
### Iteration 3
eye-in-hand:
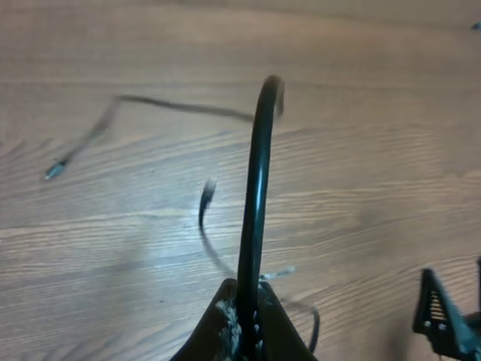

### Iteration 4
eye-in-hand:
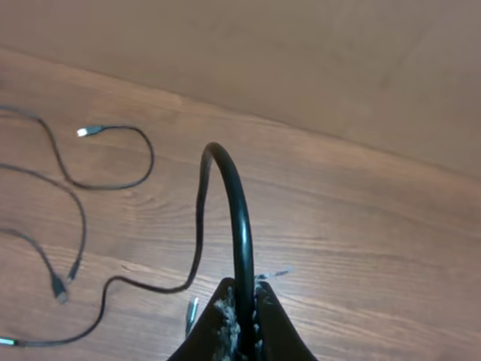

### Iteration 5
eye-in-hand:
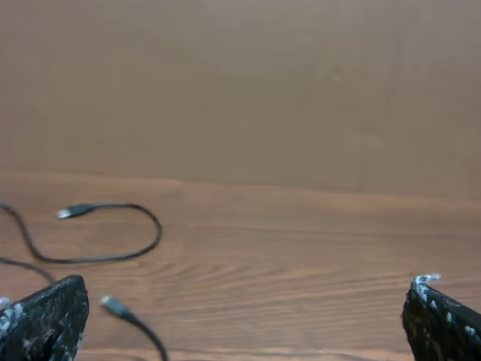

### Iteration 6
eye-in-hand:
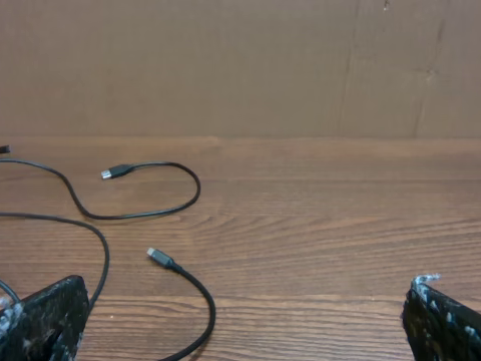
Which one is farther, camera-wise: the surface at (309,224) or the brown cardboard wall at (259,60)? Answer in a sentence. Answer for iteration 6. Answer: It would be the brown cardboard wall at (259,60).
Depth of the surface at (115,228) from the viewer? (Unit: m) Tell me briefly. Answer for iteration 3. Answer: Approximately 0.474 metres.
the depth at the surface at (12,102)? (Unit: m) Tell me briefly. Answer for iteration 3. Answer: Somewhere near 0.474 metres.
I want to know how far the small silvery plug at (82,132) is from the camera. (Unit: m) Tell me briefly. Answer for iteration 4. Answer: About 0.627 metres from the camera.
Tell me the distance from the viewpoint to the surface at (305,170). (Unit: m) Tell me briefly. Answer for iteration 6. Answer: Approximately 0.507 metres.
